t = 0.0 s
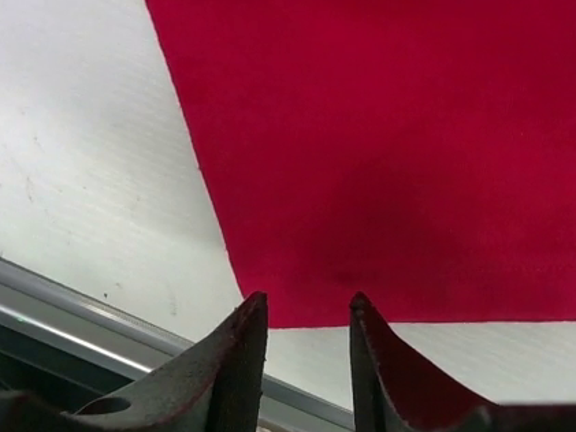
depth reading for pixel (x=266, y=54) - 13.3 cm.
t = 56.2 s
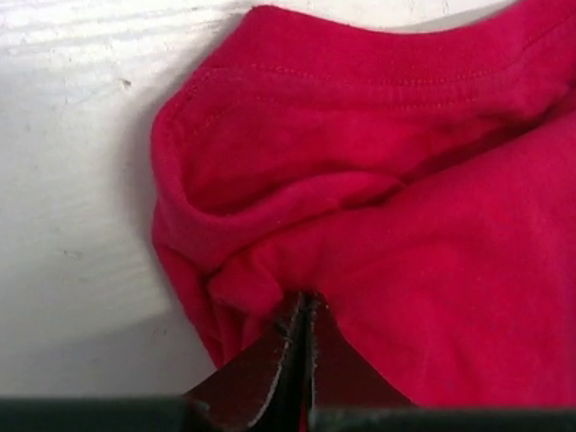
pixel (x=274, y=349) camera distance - 10.5 cm.
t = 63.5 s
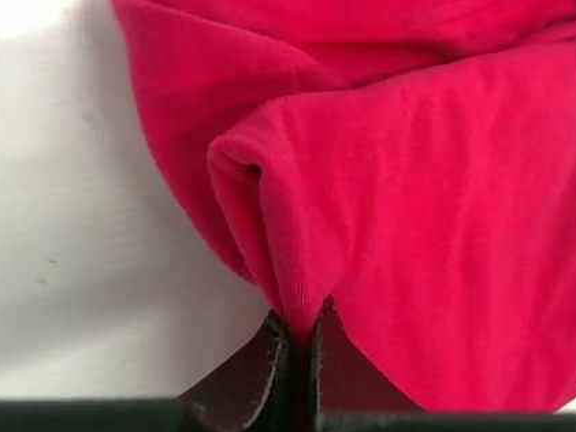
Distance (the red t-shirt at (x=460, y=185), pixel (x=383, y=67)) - 5.1 cm.
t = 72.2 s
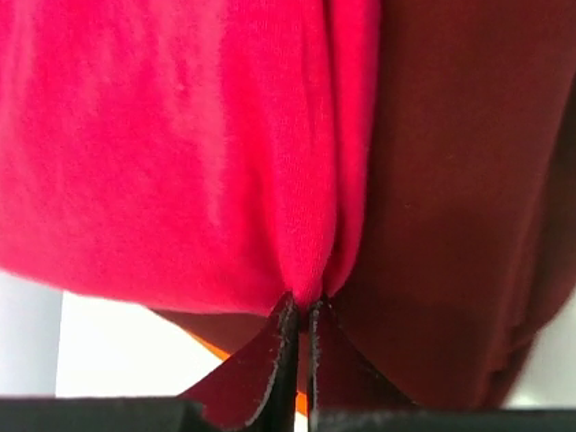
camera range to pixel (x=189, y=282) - 15.5 cm.
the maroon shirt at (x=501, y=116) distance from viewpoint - 12.3 cm.
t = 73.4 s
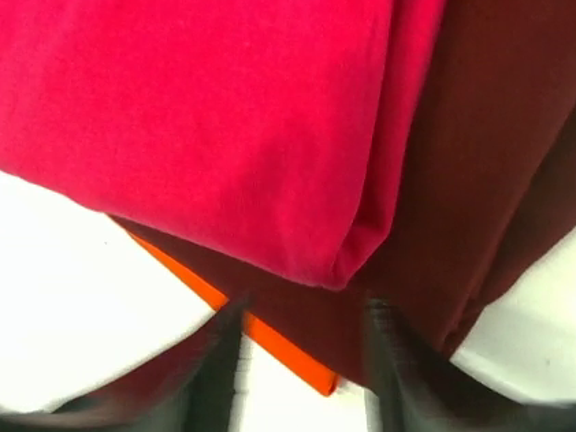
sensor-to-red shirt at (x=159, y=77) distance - 15.5 cm.
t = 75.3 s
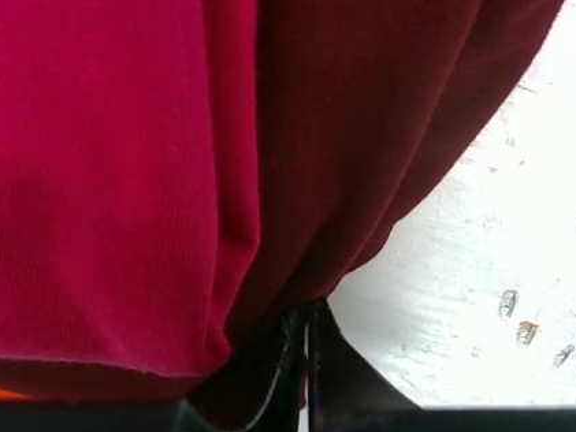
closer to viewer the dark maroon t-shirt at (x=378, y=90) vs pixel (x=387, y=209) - The dark maroon t-shirt at (x=378, y=90).
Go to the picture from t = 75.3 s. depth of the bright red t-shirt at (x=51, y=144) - 10.9 cm.
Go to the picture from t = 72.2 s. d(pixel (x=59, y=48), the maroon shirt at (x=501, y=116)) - 12.6 cm.
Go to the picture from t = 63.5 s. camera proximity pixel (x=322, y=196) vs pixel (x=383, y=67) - Pixel (x=322, y=196).
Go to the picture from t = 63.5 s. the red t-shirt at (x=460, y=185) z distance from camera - 19.5 cm.
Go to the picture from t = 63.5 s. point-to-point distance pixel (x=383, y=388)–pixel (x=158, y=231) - 10.7 cm.
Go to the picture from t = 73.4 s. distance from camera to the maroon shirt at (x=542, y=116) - 13.6 cm.
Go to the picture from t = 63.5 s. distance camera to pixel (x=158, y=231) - 17.2 cm.
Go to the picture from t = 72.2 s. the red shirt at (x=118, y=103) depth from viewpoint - 15.6 cm.
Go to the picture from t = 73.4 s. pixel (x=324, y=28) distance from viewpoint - 13.3 cm.
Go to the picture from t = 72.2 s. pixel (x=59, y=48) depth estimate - 16.3 cm.
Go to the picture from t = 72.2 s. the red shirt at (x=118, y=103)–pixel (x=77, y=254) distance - 5.1 cm.
